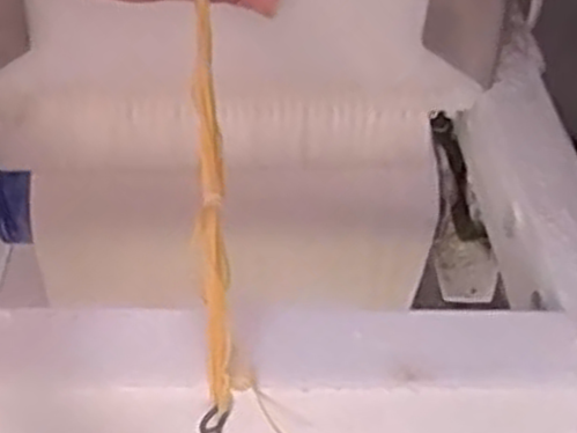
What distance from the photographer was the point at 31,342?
0.337 meters

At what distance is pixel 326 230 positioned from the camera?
1.691 feet

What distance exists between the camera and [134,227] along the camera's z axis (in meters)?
0.513

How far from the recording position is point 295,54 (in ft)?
1.538

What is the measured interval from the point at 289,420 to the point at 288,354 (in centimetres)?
2.6

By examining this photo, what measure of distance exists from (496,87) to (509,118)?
3.2 cm

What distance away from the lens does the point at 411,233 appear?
514mm

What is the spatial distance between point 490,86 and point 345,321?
18.1cm

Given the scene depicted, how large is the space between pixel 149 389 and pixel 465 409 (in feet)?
0.382

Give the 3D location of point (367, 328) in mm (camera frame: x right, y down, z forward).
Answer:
(30, 43, 349)

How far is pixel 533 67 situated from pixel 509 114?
0.174 feet

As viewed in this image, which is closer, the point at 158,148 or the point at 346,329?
the point at 346,329

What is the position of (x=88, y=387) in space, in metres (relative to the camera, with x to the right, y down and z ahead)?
(-0.073, 0.062, 0.325)

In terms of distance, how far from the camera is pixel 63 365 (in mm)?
330

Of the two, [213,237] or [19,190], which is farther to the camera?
[19,190]

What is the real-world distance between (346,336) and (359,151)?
0.612ft

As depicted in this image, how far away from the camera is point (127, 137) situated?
1.631ft

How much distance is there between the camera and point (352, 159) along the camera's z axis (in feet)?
1.687

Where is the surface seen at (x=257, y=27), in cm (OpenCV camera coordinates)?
(-1.6, -9.7, 45.8)

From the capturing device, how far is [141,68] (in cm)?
47.8

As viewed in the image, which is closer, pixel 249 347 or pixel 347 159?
pixel 249 347
